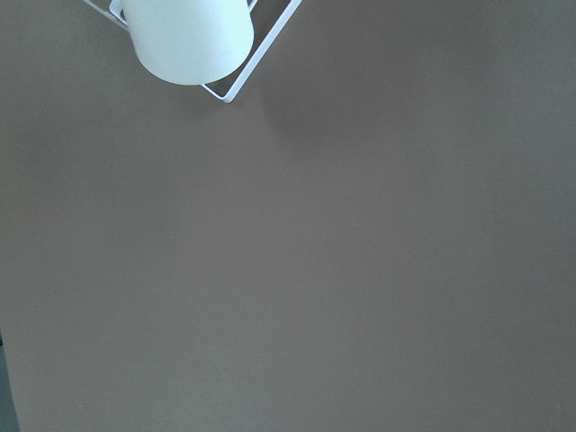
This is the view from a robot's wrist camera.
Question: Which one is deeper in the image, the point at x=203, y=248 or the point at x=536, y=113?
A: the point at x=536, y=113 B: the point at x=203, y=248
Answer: B

